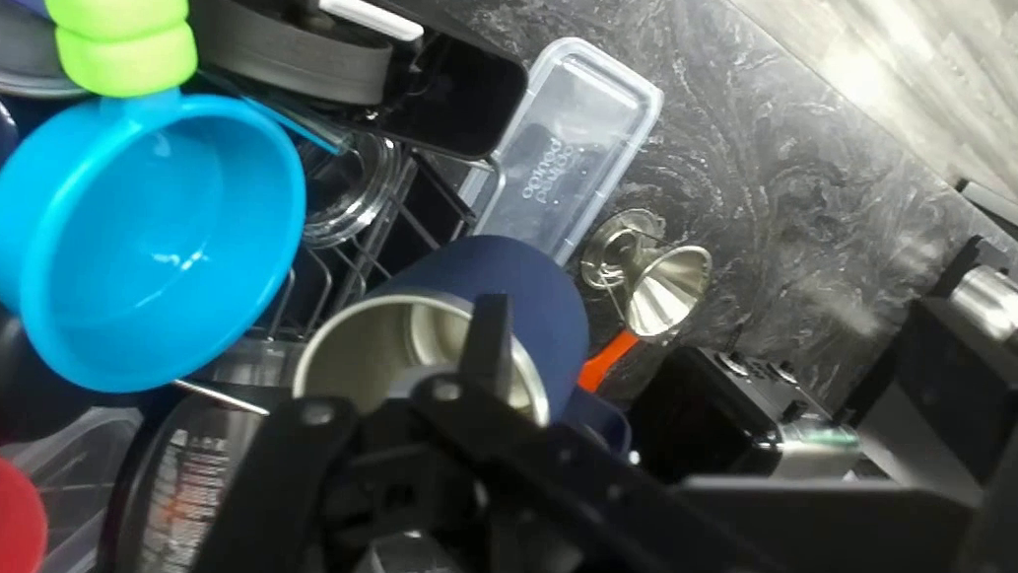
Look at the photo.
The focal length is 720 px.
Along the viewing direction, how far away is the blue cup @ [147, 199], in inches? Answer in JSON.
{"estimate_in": 12.0}
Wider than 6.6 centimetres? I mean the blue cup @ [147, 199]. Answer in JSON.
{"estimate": true}
